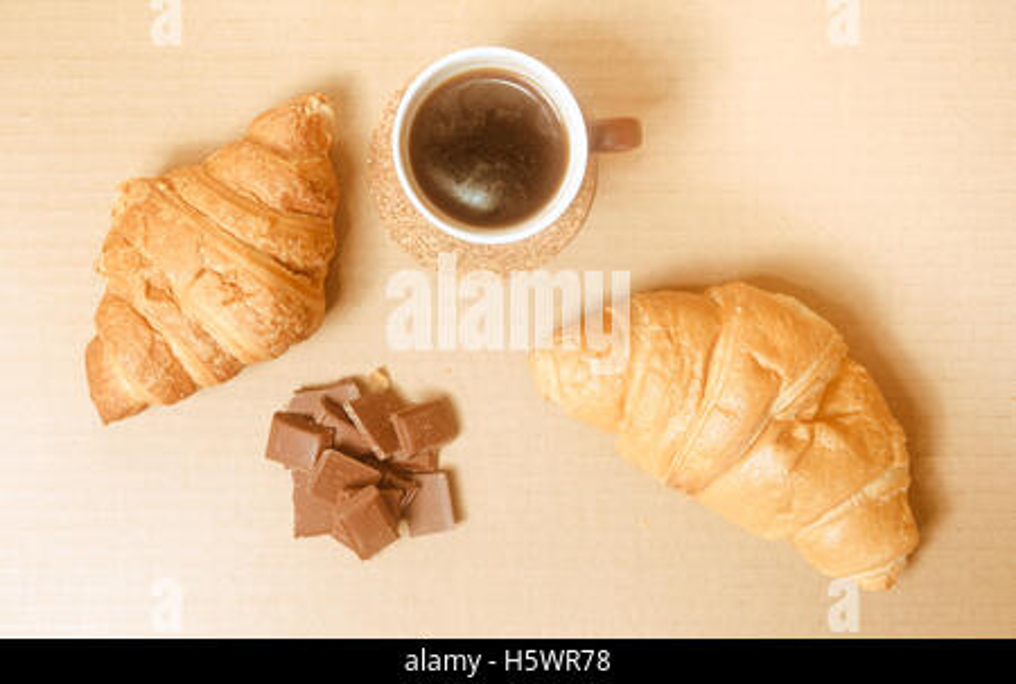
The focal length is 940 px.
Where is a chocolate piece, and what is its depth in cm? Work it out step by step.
Position in the image: (321, 393)
Opposite edges: (287, 409), (357, 387)
Apparent size = sqrt((357 - 287)^2 + (409 - 387)^2) = 73 px
True size ≈ 3.1 cm
Distance = focal length * true size / apparent size = 940 * 3.1 / 73 = 39.9 cm
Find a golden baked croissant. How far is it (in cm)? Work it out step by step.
Position in the image: (752, 423)
Opposite edges: (558, 332), (915, 527)
Apparent size = sqrt((915 - 558)^2 + (527 - 332)^2) = 407 px
True size ≈ 15.6 cm
Distance = focal length * true size / apparent size = 940 * 15.6 / 407 = 36.0 cm
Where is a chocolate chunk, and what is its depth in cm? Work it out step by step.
Position in the image: (339, 475)
Opposite edges: (310, 479), (378, 472)
Apparent size = sqrt((378 - 310)^2 + (479 - 472)^2) = 68 px
True size ≈ 2.8 cm
Distance = focal length * true size / apparent size = 940 * 2.8 / 68 = 38.7 cm
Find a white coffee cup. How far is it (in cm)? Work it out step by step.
Position in the image: (552, 95)
Opposite edges: (393, 134), (637, 145)
Apparent size = sqrt((637 - 393)^2 + (145 - 134)^2) = 244 px
True size ≈ 8.9 cm
Distance = focal length * true size / apparent size = 940 * 8.9 / 244 = 34.3 cm
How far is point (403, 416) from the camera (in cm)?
38.8
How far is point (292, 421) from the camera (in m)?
0.393
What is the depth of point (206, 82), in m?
0.407
